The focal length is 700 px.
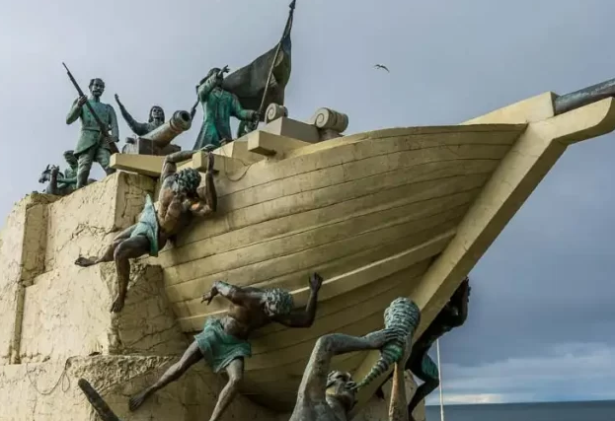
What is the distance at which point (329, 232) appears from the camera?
5454 mm

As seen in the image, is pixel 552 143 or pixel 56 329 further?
pixel 56 329

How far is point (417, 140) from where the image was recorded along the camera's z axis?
552 cm

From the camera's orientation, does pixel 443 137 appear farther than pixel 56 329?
No

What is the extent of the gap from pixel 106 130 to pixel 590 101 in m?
5.76

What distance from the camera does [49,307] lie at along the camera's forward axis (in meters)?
7.01

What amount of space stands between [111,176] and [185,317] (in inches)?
66.3

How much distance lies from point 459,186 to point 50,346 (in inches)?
166

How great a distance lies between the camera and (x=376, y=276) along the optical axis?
5.57 meters

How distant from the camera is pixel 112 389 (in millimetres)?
5592

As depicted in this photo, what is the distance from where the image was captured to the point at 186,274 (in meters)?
6.13

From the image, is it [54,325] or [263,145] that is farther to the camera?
[54,325]

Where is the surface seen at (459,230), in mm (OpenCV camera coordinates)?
(1279, 166, 5809)

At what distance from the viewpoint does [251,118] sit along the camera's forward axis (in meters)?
7.78

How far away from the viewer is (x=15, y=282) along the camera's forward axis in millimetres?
7745

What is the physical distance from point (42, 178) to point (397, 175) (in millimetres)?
4912

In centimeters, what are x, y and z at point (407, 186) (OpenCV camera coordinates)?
(79, -19, 551)

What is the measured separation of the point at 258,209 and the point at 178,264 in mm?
1015

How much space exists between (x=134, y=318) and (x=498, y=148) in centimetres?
342

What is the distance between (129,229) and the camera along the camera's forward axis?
6.14 metres

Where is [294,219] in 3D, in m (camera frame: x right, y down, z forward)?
(-0.10, 0.07, 5.53)
